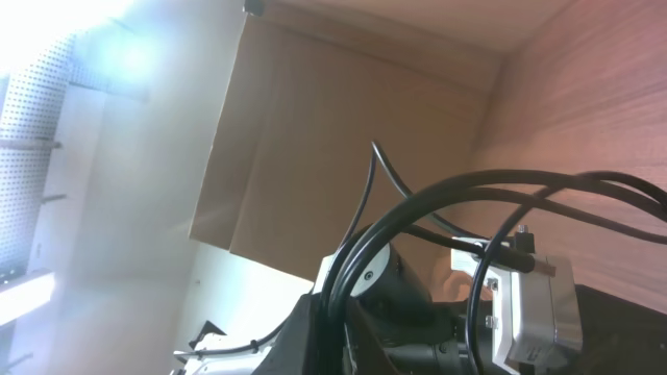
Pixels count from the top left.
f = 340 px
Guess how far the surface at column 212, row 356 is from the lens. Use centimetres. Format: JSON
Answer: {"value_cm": 36.1}
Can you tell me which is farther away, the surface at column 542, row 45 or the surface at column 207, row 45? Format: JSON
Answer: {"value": "surface at column 207, row 45"}
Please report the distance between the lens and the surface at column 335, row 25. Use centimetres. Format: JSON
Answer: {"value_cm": 95.5}
